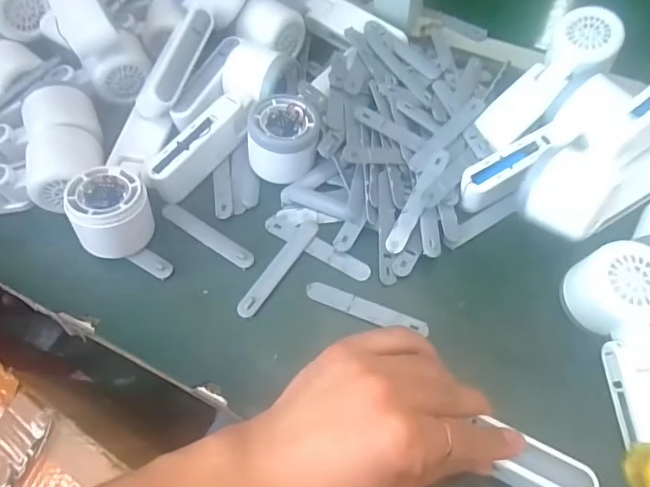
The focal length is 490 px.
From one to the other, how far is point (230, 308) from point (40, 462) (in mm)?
328

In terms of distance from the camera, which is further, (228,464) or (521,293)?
(521,293)

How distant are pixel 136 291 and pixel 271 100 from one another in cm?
18.8

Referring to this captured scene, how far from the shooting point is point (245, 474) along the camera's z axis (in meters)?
0.256

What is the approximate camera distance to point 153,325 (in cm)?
36.9

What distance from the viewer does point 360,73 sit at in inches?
17.29

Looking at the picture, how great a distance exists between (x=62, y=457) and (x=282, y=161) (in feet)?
1.295

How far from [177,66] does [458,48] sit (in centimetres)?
27.1

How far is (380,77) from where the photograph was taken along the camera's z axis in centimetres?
44.2

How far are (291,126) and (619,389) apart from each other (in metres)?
0.300

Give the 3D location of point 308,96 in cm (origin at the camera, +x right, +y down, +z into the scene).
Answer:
(-1.4, -12.6, 42.2)

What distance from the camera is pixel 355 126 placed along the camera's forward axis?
1.377 feet

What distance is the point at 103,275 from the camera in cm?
38.8

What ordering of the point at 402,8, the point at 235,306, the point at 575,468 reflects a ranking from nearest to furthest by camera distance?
the point at 575,468 → the point at 235,306 → the point at 402,8

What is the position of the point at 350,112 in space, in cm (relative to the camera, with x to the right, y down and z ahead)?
(2.2, -11.3, 42.4)

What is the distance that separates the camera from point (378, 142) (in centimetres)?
41.6

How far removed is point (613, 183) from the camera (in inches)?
13.27

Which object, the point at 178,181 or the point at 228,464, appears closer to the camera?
the point at 228,464

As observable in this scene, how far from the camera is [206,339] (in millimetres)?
364

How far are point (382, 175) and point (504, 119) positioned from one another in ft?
0.429

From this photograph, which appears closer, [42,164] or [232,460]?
[232,460]

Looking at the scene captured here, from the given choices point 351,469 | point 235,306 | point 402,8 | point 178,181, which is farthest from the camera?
point 402,8

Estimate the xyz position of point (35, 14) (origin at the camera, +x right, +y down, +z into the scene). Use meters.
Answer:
(-0.266, -0.210, 0.453)
